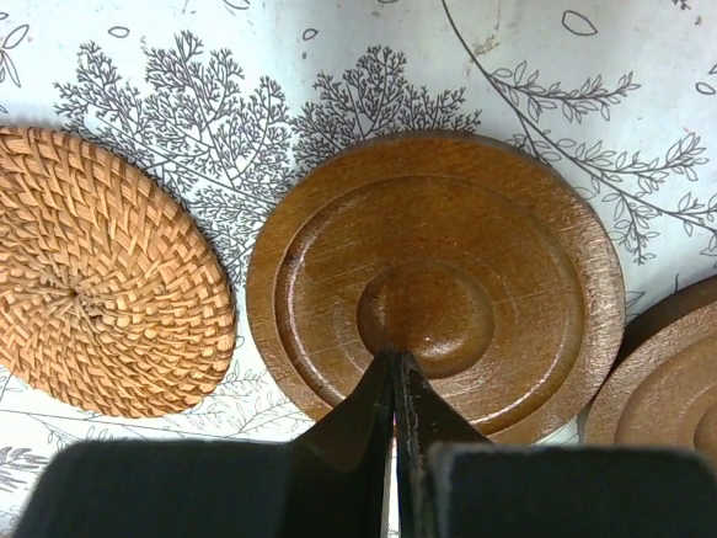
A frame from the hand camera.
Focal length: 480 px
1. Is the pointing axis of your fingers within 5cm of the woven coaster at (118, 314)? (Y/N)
N
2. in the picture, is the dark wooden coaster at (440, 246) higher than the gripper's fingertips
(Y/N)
Y.
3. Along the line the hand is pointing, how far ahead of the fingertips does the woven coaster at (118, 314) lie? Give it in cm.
1.6cm more.
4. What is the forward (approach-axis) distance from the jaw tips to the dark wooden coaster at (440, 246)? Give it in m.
Roughly 0.014m.
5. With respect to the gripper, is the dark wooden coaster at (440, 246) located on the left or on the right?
Hmm, right.
